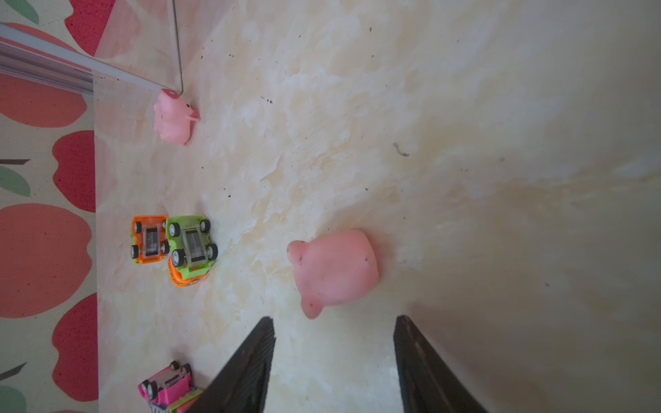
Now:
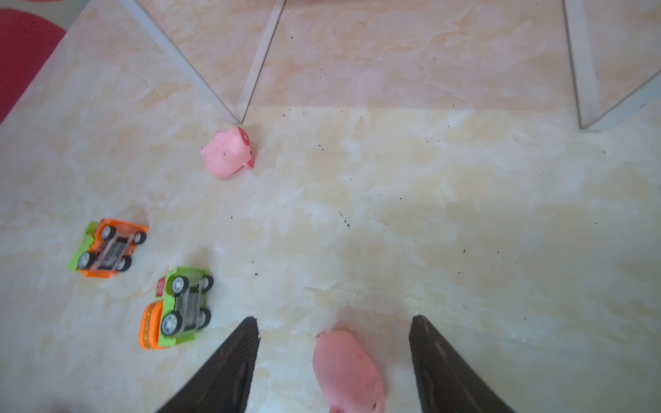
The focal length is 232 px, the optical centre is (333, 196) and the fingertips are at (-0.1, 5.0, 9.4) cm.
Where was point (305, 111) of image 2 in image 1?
[212, 37]
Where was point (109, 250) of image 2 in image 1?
[146, 240]
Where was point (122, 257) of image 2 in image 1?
[160, 242]
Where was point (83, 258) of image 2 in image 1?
[131, 250]
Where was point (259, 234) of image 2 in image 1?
[220, 165]
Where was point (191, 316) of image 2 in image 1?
[197, 250]
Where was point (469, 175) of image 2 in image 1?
out of view
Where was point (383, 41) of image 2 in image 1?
out of view
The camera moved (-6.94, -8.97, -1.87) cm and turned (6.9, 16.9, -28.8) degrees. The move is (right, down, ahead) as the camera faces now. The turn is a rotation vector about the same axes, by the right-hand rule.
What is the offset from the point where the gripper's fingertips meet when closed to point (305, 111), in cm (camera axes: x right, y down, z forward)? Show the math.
Same point in image 1: (212, 37)
Lens distortion: small
Corrected for the turn = (212, 37) rotated by (-6.9, -16.9, 28.8) degrees = (228, -2)
Shift in y = -2 − 111 = -113 px
Pixels from centre = -2 − 196 = -198 px
Depth = (focal length × move down − pixels from centre × move ahead) / shift = (232 × (-8.97) − (-198) × (-1.87)) / (-113) = (-2081.04 − 370.26) / (-113) = -2451.3 / (-113) = 21.7 cm
Right of the camera ≈ -2.6 cm
Down from the camera ≈ -7.5 cm
From the fingertips = (right, down, depth) − fingertips = (-2.6, -7.5, 21.7) − (-0.1, 5.0, 9.4) = (-2.5, -12.5, 12.3) cm
Between the fingers? no
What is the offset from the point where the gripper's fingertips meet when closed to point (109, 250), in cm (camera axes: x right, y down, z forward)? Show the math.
Same point in image 1: (146, 240)
Lens distortion: small
Corrected for the turn = (146, 240) rotated by (-6.9, -16.9, 28.8) degrees = (-13, 135)
Shift in x = -13 − 109 = -122 px
Pixels from centre = -13 − 333 = -346 px
Depth = (focal length × move right − pixels from centre × move ahead) / shift = (232 × (-6.94) − (-346) × (-1.87)) / (-122) = (-1610.08 − 647.02) / (-122) = -2257.1 / (-122) = 18.5 cm
Right of the camera ≈ -18.0 cm
Down from the camera ≈ 4.1 cm
From the fingertips = (right, down, depth) − fingertips = (-18.0, 4.1, 18.5) − (-0.1, 5.0, 9.4) = (-17.9, -0.9, 9.1) cm
Between the fingers? no
